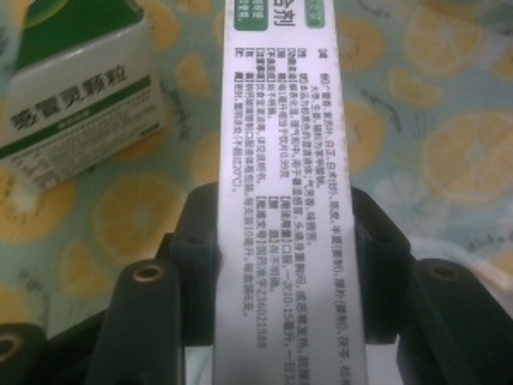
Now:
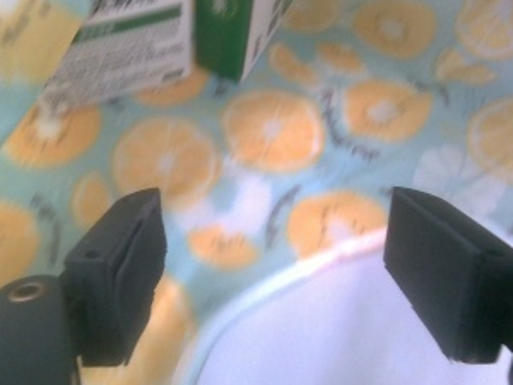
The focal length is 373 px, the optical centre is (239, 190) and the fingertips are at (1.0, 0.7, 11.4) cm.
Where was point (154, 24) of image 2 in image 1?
[127, 98]
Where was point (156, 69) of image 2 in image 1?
[133, 131]
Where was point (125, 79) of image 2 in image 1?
[105, 146]
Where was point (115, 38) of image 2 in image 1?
[92, 119]
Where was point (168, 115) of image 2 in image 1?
[138, 169]
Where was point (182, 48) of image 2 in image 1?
[154, 108]
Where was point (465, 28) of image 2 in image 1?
[413, 48]
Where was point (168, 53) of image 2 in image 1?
[142, 116]
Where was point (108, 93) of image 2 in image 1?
[91, 161]
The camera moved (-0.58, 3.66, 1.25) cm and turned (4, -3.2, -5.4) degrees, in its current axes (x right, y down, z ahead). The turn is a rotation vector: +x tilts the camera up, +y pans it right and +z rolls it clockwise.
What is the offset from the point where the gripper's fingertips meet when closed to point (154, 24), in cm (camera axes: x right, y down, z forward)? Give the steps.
Same point in image 1: (127, 98)
Lens distortion: small
Corrected for the turn = (127, 98) rotated by (-4, 3.2, 5.4) degrees = (158, 117)
Parallax in y = 117 - 24 = 93 px
Pixels from centre = 117 - 190 = -73 px
Depth = (focal length * move down - pixels from centre * move ahead) / parallax = (373 * 3.66 - (-73) * 1.25) / 93 = (1365.18 - (-91.25)) / 93 = 1456.43 / 93 = 15.7 cm
Right of the camera = (x - centre x) * depth / focal length = (154 - 239) * 15.7 / 373 = -3.6 cm
Down from the camera = (y - centre y) * depth / focal length = (24 - 190) * 15.7 / 373 = -7.0 cm
Offset = (right, down, depth) - fingertips = (-3.6, -7.0, 15.7) - (1.0, 0.7, 11.4) = (-4.6, -7.7, 4.3) cm
If I closed now, would that point be between the fingertips? no
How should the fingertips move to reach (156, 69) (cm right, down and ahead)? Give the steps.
Same point in image 1: (133, 131)
Lens distortion: small
Corrected for the turn = (133, 131) rotated by (-4, 3.2, 5.4) degrees = (161, 150)
Parallax in y = 150 - 69 = 81 px
Pixels from centre = 150 - 190 = -40 px
Depth = (focal length * move down - pixels from centre * move ahead) / parallax = (373 * 3.66 - (-40) * 1.25) / 81 = (1365.18 - (-50)) / 81 = 1415.18 / 81 = 17.5 cm
Right of the camera = (x - centre x) * depth / focal length = (156 - 239) * 17.5 / 373 = -3.9 cm
Down from the camera = (y - centre y) * depth / focal length = (69 - 190) * 17.5 / 373 = -5.7 cm
Offset = (right, down, depth) - fingertips = (-3.9, -5.7, 17.5) - (1.0, 0.7, 11.4) = (-4.9, -6.4, 6.1) cm
If I closed now, would that point be between the fingertips? no
